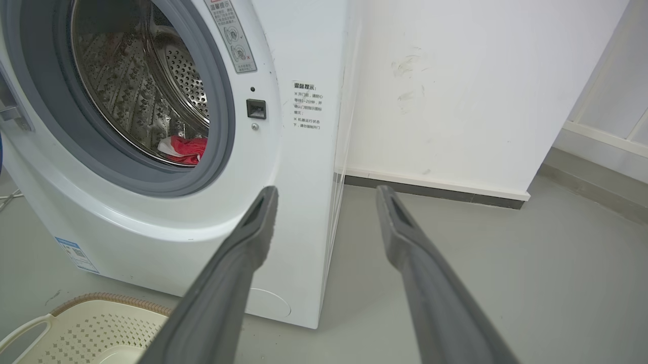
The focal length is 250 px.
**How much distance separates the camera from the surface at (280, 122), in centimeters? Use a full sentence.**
Seen from the camera, the surface at (280, 122) lies at a depth of 28.2 centimeters.

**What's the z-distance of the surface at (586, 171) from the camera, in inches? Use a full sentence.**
The distance from the camera to the surface at (586, 171) is 42.1 inches.

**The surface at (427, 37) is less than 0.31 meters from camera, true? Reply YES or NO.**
NO

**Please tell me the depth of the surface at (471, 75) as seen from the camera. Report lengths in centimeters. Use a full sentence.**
The range from the camera to the surface at (471, 75) is 72.3 centimeters.

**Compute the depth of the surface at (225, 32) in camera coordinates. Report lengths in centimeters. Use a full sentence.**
The surface at (225, 32) is at a depth of 25.2 centimeters.

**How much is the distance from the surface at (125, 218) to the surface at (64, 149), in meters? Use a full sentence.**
The actual distance between the surface at (125, 218) and the surface at (64, 149) is close to 0.148 meters.

